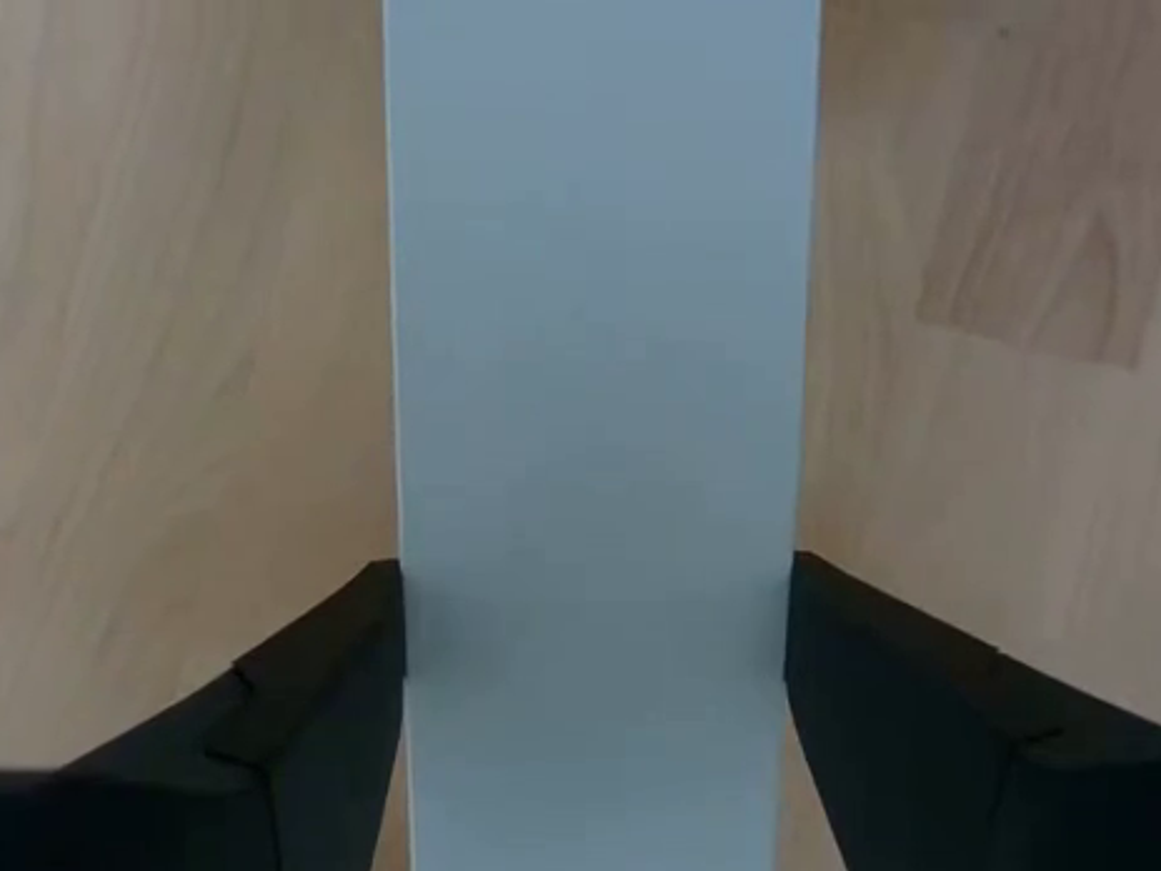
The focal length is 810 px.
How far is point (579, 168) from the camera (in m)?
0.09
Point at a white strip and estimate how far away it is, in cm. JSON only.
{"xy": [601, 121], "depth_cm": 9.3}
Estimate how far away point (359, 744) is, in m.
0.08
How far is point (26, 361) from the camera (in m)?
0.17
